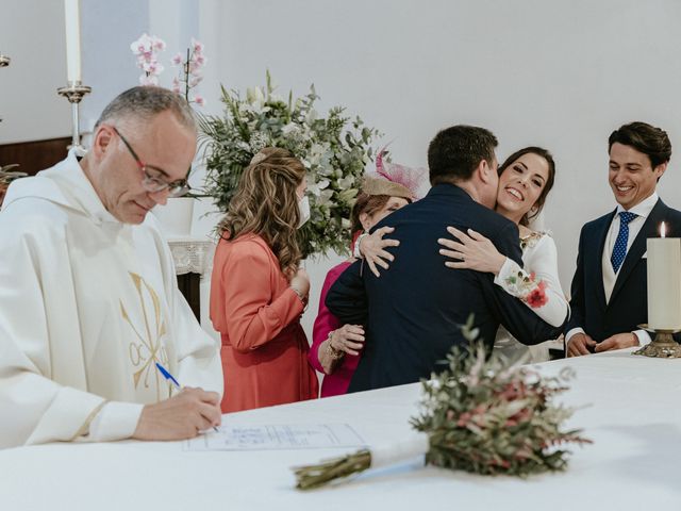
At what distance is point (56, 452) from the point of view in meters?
1.70

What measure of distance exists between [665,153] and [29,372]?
3155 millimetres

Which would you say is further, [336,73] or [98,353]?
[336,73]

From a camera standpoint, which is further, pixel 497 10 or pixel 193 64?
pixel 497 10

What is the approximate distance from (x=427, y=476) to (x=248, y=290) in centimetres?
214

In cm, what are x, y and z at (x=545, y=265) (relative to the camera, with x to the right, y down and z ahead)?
(79, 4, 330)

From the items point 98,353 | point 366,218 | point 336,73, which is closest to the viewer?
point 98,353

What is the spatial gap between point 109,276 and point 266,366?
4.75ft

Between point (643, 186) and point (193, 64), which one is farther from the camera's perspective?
point (193, 64)

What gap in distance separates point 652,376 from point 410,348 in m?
0.79

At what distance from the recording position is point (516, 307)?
2.83m

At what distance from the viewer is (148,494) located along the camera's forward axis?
1.42 meters

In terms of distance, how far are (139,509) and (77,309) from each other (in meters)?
1.06

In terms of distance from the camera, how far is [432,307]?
2.91 m

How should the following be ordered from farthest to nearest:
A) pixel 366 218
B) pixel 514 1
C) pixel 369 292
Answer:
pixel 514 1 → pixel 366 218 → pixel 369 292

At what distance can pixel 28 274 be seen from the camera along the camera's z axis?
212cm

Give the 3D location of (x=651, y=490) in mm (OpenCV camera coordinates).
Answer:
(549, 414, 1506)

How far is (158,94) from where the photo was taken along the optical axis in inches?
87.6

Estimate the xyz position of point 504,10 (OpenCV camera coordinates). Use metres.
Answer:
(1.15, -1.71, 5.95)

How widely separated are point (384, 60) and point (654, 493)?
5.70 meters

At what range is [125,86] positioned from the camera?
816cm

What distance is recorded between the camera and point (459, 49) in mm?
6254

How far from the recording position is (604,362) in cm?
296
